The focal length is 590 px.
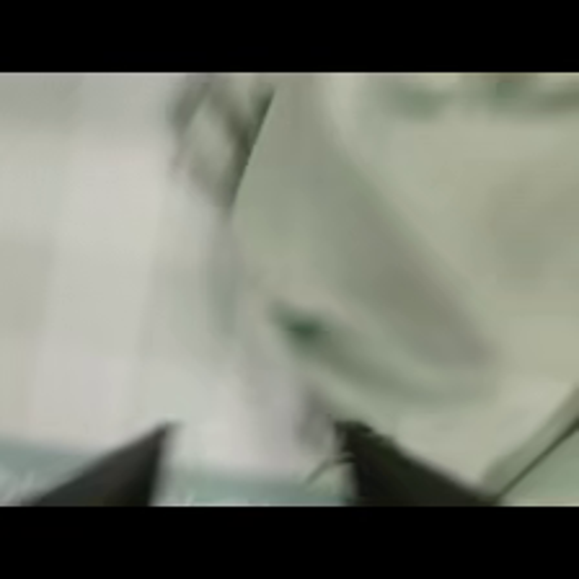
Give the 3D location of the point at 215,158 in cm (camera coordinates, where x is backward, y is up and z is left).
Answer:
(-25.1, 6.9, 1.5)

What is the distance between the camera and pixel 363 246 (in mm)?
262

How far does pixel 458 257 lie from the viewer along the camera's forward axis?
0.267 meters

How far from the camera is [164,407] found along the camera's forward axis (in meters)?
0.266

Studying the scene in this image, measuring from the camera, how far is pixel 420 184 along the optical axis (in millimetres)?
260

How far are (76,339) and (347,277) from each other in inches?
4.82

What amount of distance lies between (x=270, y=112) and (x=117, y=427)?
15.3cm

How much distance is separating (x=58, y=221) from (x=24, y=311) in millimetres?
41

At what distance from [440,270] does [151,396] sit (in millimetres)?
142

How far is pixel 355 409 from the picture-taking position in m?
0.274

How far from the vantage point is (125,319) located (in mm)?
258

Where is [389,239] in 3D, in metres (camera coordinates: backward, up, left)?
(-0.262, 0.037, -0.061)

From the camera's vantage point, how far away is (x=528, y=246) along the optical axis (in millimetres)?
270

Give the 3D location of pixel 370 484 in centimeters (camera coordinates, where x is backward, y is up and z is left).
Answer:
(-16.1, -4.4, -3.2)

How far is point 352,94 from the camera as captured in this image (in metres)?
0.250

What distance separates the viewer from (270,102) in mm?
250

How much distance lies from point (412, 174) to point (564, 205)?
7.5 centimetres

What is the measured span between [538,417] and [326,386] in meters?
0.105
